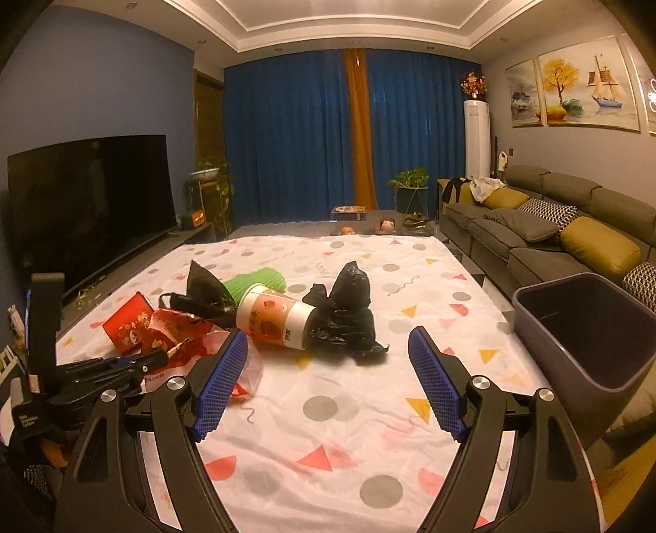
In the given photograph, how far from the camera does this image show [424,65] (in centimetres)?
238.2

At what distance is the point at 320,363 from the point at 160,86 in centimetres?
261.2

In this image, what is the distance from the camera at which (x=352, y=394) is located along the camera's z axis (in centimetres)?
22.7

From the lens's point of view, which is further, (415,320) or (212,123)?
(212,123)

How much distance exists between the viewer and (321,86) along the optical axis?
265.8 cm

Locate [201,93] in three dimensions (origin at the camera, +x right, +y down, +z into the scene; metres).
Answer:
(-1.526, -2.121, 2.266)

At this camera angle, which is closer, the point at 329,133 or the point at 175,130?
the point at 175,130

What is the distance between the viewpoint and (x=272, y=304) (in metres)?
0.28

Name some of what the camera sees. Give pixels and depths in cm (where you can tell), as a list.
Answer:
- orange-and-white cup [274,320]: 27.0 cm
- dark grey bin [591,328]
- television [89,205]
- crumpled black bag [348,312]: 28.3 cm
- tablecloth [328,431]: 19.0 cm
- black triangular sheet [204,287]: 28.2 cm

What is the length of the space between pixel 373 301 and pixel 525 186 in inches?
100.47

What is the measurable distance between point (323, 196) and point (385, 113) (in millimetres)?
1387

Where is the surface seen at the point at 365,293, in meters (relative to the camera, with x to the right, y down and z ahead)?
(0.045, 0.029, 0.293)

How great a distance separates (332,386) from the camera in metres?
0.24

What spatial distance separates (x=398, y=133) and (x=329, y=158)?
95.6 centimetres

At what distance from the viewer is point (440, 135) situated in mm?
2762

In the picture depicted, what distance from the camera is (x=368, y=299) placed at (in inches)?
11.71

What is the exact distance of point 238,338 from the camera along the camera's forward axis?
103 mm

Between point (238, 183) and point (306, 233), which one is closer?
point (306, 233)
